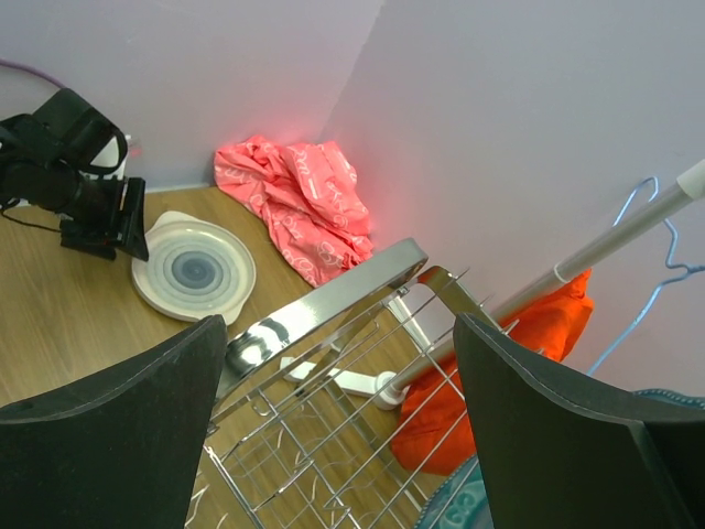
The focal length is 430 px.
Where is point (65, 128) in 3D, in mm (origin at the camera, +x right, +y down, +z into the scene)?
(-299, -143, 441)

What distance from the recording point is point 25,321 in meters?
0.546

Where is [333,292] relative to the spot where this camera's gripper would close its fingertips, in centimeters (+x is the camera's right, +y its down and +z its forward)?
(-0.7, -0.5, 10.4)

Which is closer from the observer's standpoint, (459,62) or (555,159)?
(555,159)

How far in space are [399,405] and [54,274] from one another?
0.548 m

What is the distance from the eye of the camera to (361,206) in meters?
0.823

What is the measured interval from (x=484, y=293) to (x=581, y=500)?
0.683 metres

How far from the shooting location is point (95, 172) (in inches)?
20.75

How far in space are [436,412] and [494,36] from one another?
527 mm

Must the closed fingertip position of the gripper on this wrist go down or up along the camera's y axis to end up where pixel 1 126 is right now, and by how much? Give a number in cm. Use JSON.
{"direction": "up", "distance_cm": 14.5}

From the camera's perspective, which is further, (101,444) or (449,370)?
(449,370)

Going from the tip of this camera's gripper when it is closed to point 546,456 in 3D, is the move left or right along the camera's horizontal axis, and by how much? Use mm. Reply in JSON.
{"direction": "right", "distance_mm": 40}

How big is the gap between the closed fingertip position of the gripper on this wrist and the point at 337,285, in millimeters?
109

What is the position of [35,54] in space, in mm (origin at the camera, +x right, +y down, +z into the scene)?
(-389, -258, 520)

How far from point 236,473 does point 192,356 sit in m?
0.512

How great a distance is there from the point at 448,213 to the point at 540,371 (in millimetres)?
675

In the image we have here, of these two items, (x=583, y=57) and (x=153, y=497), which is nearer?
(x=153, y=497)

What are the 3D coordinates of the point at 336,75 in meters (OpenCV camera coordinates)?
(-0.036, -0.366, 0.824)

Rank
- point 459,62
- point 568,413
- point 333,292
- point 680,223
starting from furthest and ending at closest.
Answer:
1. point 459,62
2. point 680,223
3. point 333,292
4. point 568,413

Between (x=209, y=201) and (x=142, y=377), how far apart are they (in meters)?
0.752

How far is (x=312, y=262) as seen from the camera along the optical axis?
0.772m

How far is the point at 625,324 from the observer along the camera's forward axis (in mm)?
569

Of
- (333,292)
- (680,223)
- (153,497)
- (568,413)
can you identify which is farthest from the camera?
(680,223)

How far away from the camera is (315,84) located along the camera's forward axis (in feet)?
2.666

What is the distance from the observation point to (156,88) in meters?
0.644

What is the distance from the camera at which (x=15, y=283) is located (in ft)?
1.855

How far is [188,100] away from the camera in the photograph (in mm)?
691
